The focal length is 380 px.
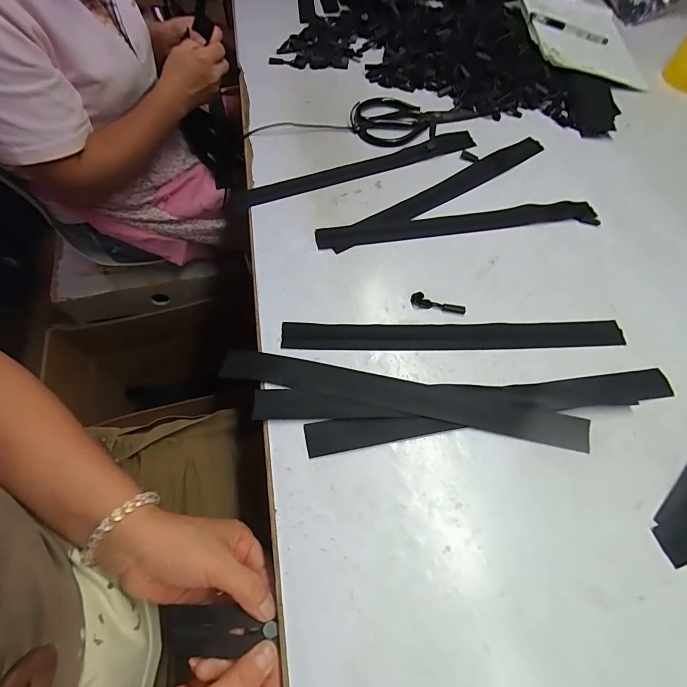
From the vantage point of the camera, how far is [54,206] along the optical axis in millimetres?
629

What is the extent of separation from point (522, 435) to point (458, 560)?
0.122 m

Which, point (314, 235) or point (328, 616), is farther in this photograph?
point (314, 235)

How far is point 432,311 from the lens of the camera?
407 millimetres

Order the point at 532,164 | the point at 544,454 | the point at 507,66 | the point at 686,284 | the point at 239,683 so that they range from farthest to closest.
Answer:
1. the point at 507,66
2. the point at 532,164
3. the point at 686,284
4. the point at 544,454
5. the point at 239,683

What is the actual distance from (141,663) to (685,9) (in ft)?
4.235

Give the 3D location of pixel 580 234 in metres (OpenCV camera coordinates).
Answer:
(0.290, -0.134, 0.462)

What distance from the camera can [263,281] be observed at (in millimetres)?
425

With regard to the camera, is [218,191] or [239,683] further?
[218,191]

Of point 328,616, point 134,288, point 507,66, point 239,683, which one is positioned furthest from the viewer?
point 134,288

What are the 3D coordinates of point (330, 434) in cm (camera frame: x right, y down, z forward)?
(-1.2, 8.2, 34.0)

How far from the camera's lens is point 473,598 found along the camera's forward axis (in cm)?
28.7

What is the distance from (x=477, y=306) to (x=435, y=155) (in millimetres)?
254

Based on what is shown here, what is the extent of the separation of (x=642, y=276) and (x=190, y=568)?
0.546 metres

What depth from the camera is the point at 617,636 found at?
278 mm

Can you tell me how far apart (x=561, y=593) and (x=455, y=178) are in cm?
46.3

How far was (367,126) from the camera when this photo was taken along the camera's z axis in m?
0.543

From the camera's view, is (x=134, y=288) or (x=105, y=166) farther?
(x=134, y=288)

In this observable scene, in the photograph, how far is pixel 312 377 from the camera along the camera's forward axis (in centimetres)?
36.5

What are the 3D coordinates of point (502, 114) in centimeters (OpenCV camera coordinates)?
(24.1, -34.8, 57.3)

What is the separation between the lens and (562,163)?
0.533 m

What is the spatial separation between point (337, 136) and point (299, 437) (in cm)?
43.3

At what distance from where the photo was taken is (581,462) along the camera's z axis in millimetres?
333
